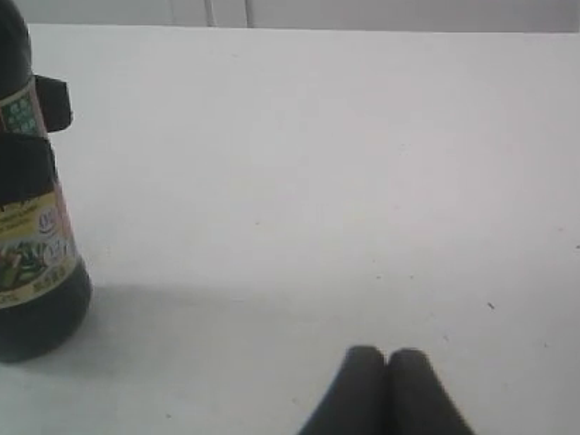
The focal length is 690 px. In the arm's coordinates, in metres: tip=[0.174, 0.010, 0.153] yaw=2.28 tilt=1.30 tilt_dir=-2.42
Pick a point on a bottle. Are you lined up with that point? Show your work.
Bottle: pixel (0, 261)
Going straight down, the gripper lands: below the picture
Error right in the picture ≈ -0.167 m
Error up in the picture ≈ 0.155 m
Picture right, in the arm's axes = (cos(yaw), sin(yaw)) = (cos(2.28), sin(2.28)) = (-0.651, 0.759)
Picture up, in the arm's axes = (-sin(yaw), cos(yaw)) = (-0.759, -0.651)
Move = error right · picture right + error up · picture up = -0.167 · (-0.651, 0.759) + 0.155 · (-0.759, -0.651) = (-0.009, -0.228) m
New position = tip + move = (0.174, 0.010) + (-0.009, -0.228) = (0.165, -0.218) m
Length of the move = √((-0.009)² + (-0.228)²) = 0.228 m
Lined up (within 0.02 m)? 0.228 ≥ 0.02, so no
